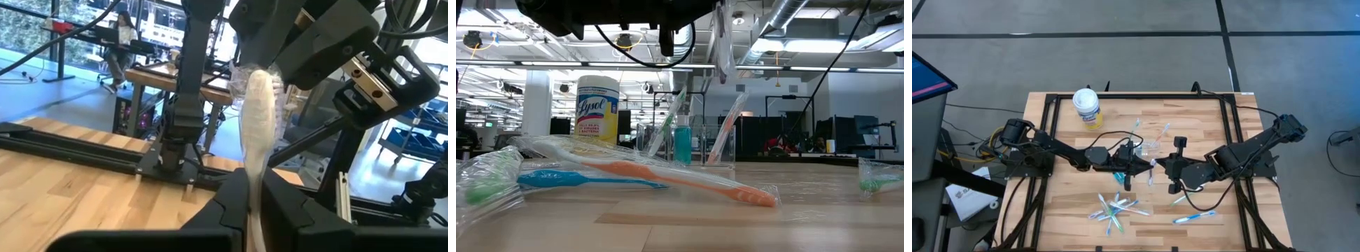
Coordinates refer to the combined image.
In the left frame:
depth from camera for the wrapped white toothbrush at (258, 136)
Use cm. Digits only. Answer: 9.3
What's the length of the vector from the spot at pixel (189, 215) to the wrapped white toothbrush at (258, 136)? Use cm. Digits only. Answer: 38.9
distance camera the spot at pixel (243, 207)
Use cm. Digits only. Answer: 6.8
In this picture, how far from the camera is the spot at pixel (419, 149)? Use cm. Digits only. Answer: 371.0
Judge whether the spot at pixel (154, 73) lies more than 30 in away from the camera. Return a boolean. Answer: true
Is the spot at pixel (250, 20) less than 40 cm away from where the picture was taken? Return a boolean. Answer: true
